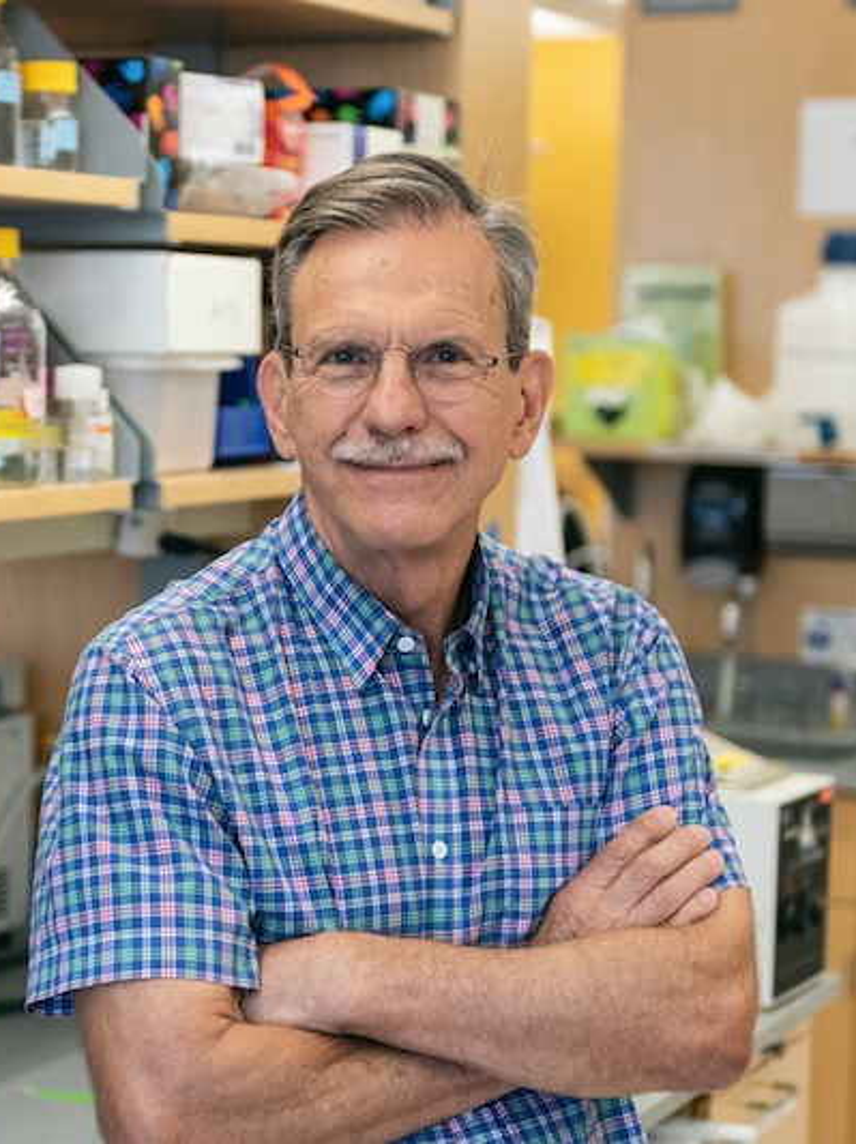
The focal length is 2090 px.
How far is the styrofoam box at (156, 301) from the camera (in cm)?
250.2
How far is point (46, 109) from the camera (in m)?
2.334
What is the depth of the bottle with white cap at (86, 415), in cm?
240.4
